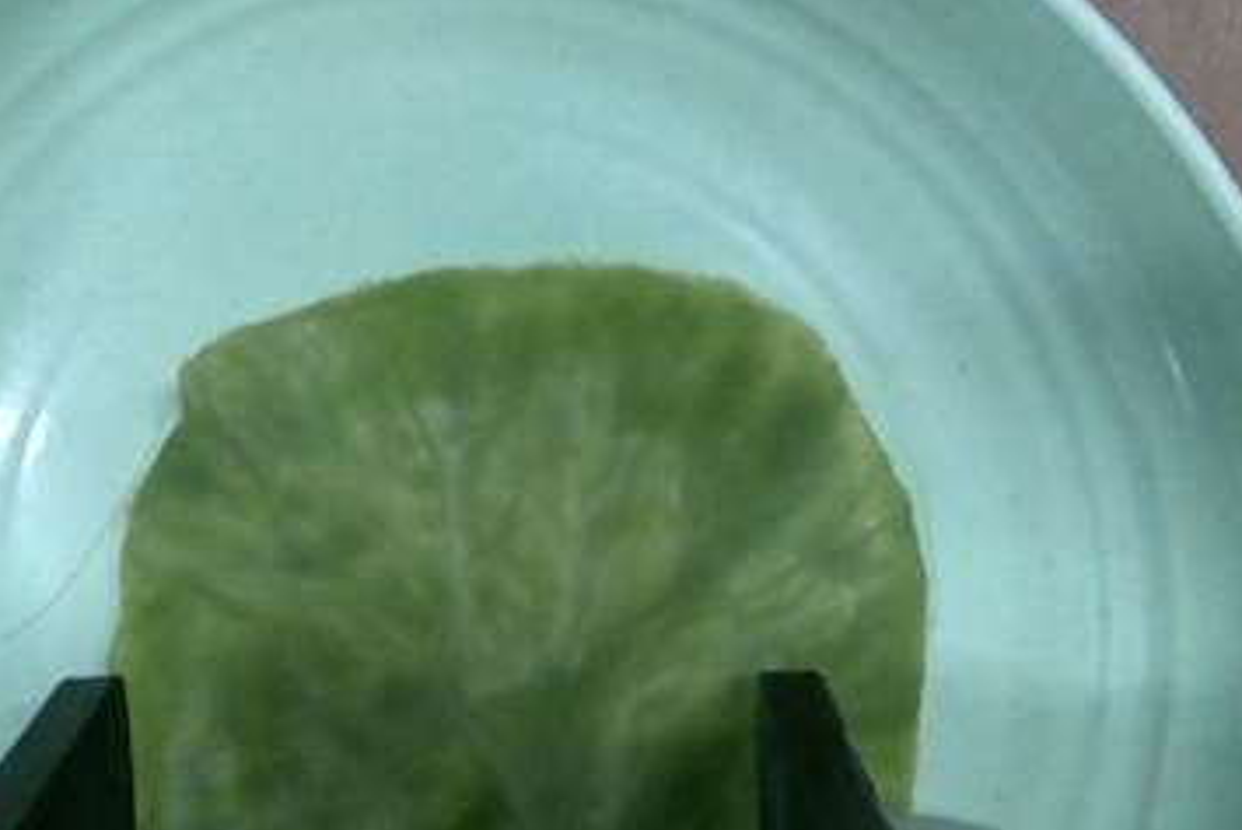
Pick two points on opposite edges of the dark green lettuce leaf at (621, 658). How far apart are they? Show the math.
Real size ≈ 9.4 cm
Opposite edges: (113, 658), (925, 658)
Size in the image = 925 − 113 = 812 px
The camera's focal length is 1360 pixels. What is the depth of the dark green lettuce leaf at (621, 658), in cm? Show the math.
Depth = focal length × real size / size in the image = 1360 × 9.4 / 812 = 15.7 cm
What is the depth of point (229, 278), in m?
0.173
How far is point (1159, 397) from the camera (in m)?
0.151
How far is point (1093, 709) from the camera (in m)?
0.154
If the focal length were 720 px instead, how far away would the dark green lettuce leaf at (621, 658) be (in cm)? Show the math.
Depth = focal length × real size / size in the image = 720 × 9.4 / 812 = 8.3 cm
